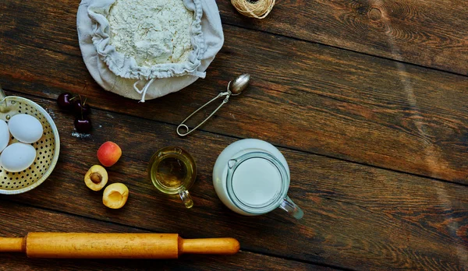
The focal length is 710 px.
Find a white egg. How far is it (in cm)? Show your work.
Position in the image: (25, 128)
Endpoints: (9, 120), (41, 135)
Apparent size = sqrt((41 - 9)**2 + (135 - 120)**2) = 35 px
True size ~ 5.4 cm
Distance from the camera = focal length * true size / apparent size = 710 * 5.4 / 35 = 109.5 cm
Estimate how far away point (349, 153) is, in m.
1.18
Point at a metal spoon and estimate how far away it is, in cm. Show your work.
Position in the image: (230, 91)
Endpoints: (178, 134), (249, 75)
Apparent size = sqrt((249 - 178)**2 + (134 - 75)**2) = 92 px
True size ~ 15.2 cm
Distance from the camera = focal length * true size / apparent size = 710 * 15.2 / 92 = 117.3 cm
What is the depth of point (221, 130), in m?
1.16
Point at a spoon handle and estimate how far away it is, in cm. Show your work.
Position in the image: (205, 120)
Endpoints: (178, 134), (230, 92)
Apparent size = sqrt((230 - 178)**2 + (134 - 92)**2) = 67 px
True size ~ 11.0 cm
Distance from the camera = focal length * true size / apparent size = 710 * 11.0 / 67 = 116.6 cm
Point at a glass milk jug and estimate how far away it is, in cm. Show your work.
Position in the image: (253, 179)
Endpoints: (221, 153), (302, 216)
Apparent size = sqrt((302 - 221)**2 + (216 - 153)**2) = 103 px
True size ~ 15.4 cm
Distance from the camera = focal length * true size / apparent size = 710 * 15.4 / 103 = 106.2 cm
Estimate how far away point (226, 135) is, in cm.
116.4
